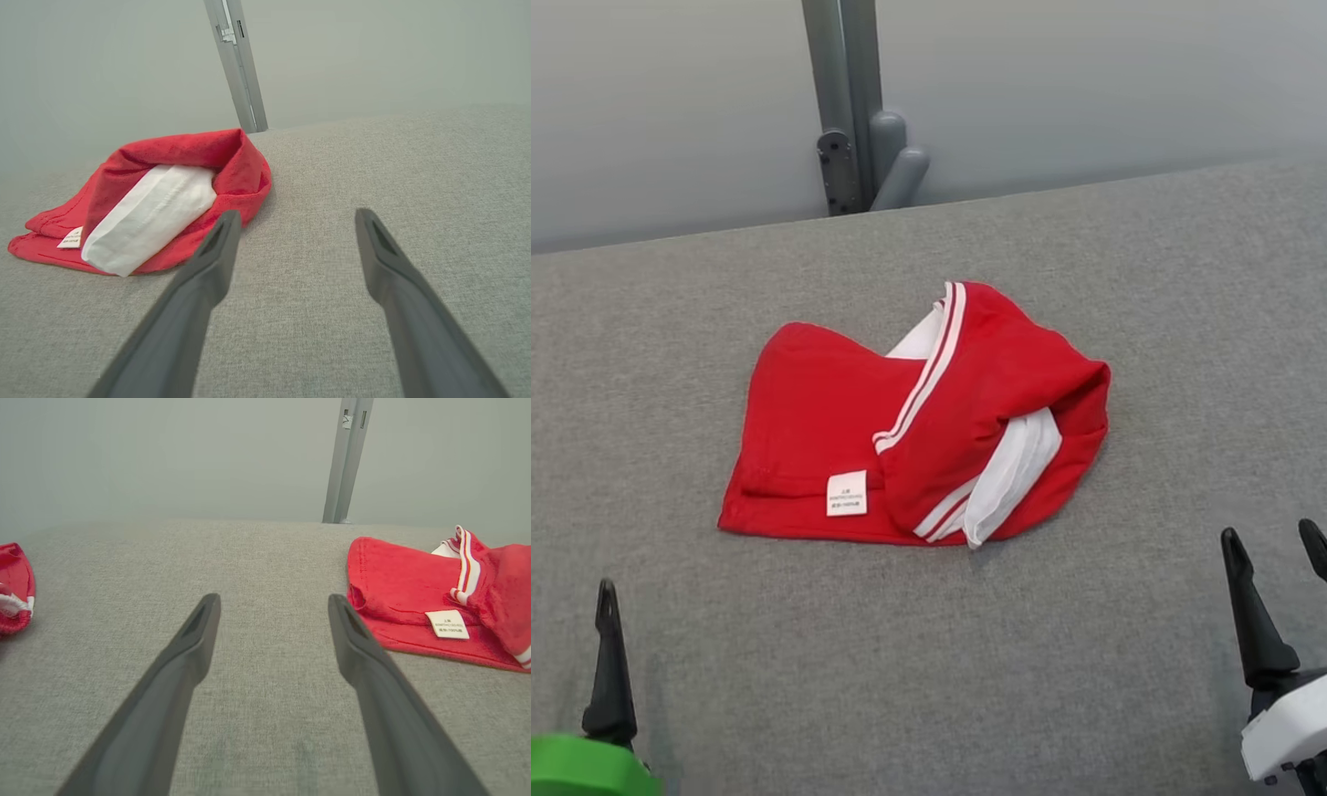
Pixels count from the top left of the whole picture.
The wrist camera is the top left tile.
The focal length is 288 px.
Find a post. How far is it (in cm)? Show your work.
Location: (234, 55)
Opposite edges: (221, 60), (251, 52)
Size in the image = √((251 − 221)² + (60 − 52)²) = 31 px
Actual size ≈ 6.9 cm
Distance = focal length × actual size ÷ size in the image = 288 × 6.9 ÷ 31 = 64.1 cm
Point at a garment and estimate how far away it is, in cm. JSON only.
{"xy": [177, 152], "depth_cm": 21.7}
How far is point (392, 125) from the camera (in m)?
0.387
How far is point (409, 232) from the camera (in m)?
0.224
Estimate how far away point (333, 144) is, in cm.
36.3
